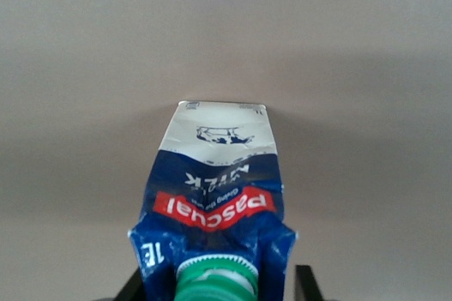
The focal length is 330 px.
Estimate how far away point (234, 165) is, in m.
0.176
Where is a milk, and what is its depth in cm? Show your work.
Position in the image: (217, 236)
Edges: (129, 232), (294, 232)
Apparent size = 294 - 129 = 165 px
True size ≈ 5.9 cm
Depth = focal length · true size / apparent size = 330 · 5.9 / 165 = 11.8 cm
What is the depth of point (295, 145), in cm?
30.3
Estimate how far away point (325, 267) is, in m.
0.363
